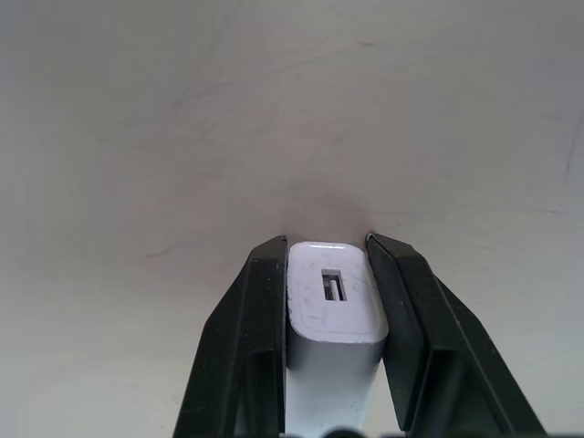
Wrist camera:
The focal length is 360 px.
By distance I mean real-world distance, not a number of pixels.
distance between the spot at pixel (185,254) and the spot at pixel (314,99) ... 5.9 cm
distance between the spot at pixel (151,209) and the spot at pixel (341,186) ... 5.4 cm
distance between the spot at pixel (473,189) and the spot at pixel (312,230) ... 4.4 cm
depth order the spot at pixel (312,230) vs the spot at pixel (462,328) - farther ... the spot at pixel (312,230)
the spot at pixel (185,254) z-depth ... 10.9 cm
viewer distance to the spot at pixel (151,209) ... 10.3 cm
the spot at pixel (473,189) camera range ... 9.5 cm
